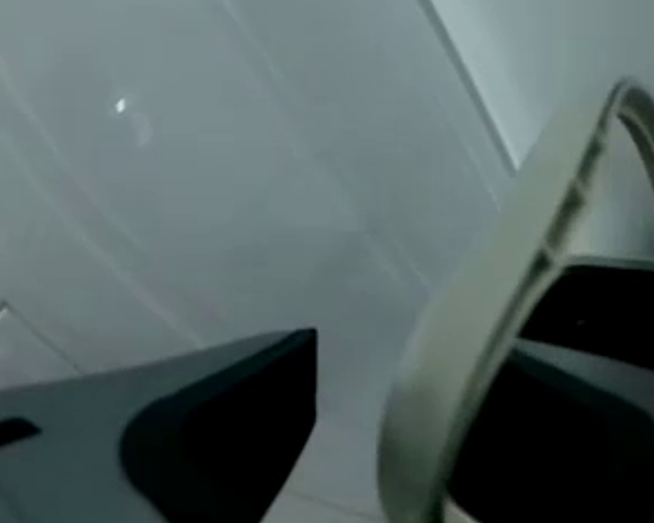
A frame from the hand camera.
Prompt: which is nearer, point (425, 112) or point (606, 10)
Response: Point (606, 10)

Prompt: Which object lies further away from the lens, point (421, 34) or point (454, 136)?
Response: Point (454, 136)

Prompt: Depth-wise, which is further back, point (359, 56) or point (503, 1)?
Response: Point (359, 56)

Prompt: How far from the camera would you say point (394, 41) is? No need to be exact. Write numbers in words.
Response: Six inches

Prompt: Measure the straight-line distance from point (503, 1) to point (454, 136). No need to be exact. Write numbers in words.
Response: Four inches

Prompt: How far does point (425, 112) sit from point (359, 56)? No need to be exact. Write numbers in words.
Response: Two inches

